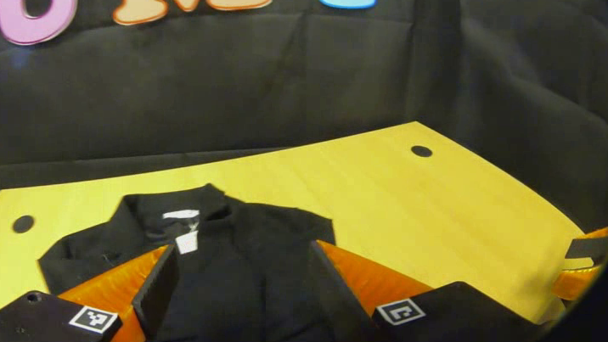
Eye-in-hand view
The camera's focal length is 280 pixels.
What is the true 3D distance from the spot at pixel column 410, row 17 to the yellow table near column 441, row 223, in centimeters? It's about 59.2 cm.
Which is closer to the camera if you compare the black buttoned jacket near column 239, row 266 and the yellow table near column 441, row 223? Looks like the black buttoned jacket.
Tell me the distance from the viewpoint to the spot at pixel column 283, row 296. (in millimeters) The camera is 255 mm from the spot at pixel column 283, row 296.
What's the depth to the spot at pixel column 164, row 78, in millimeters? That's 458 mm.
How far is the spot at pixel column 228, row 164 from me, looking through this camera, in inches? I'd estimate 19.7 in.
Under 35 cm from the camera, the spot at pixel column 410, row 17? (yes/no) no
